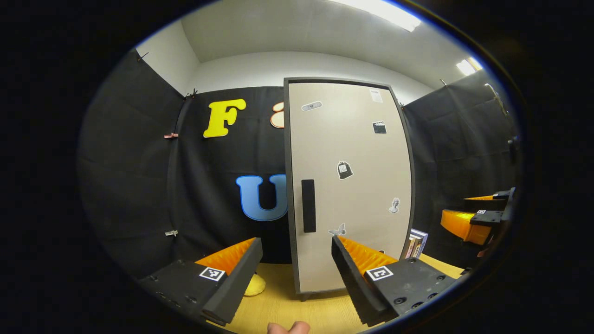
(1) Now find how far the black vertical handle at pixel 308,205 is from the cabinet at pixel 353,185. Use metres.
Solution: 0.126 m
(2) Need depth of the black vertical handle at pixel 308,205 from the camera. Use metres.
Solution: 0.341 m
(3) How far away from the viewer does the cabinet at pixel 353,185 sit? Use metres.
Solution: 0.352 m
(4) In the actual world, the surface at 403,191 is how far from the surface at 359,142? Use metres.
Solution: 0.208 m
(5) At what distance from the camera does the surface at 359,142 appear? Use metres.
Solution: 0.364 m
(6) Say the depth of the surface at 323,245. Use metres.
Solution: 0.342 m
(7) Does the camera see the surface at 179,155 from a shorter distance than the surface at 338,182?
Solution: no
(8) So how far away from us is the surface at 389,238 in this picture? Use metres.
Solution: 0.322 m
